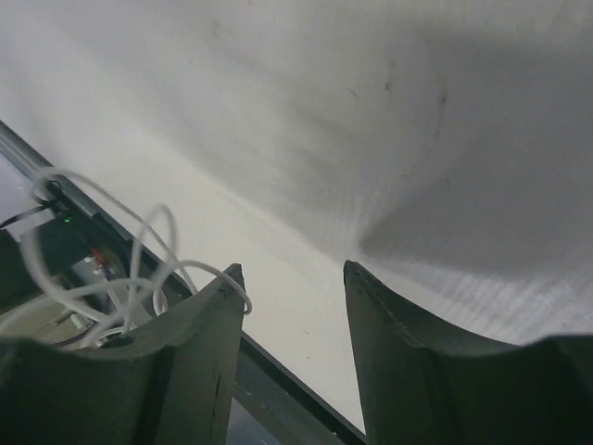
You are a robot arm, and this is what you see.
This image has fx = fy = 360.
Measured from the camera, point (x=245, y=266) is 0.234 meters away.
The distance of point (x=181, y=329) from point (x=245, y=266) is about 0.151 meters.
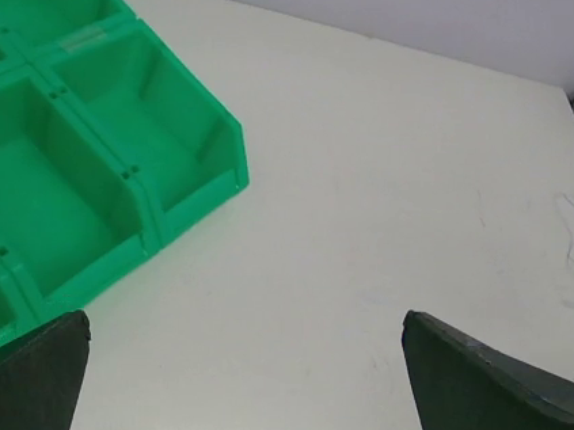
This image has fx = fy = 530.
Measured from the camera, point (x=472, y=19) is 0.792 meters away.
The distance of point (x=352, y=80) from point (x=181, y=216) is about 0.357 meters.
